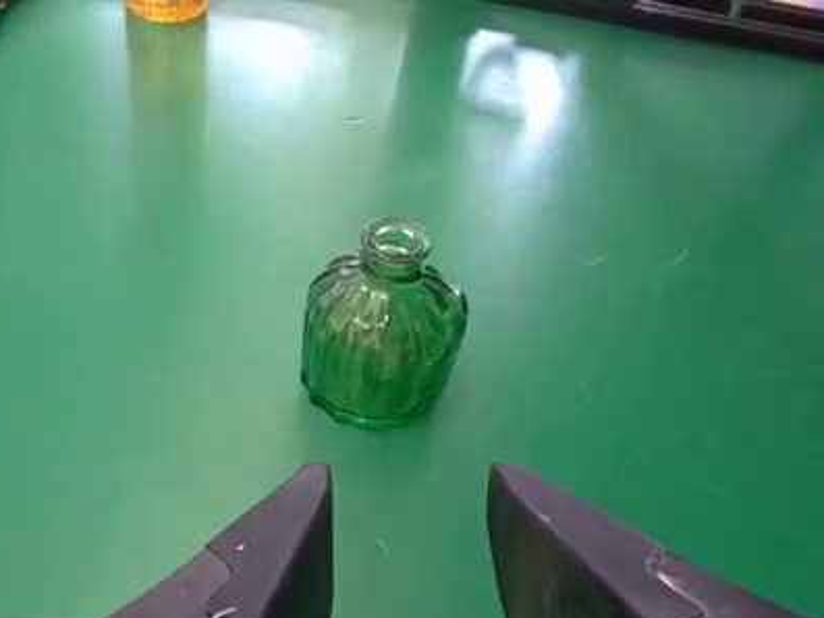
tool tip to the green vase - 0.157 m
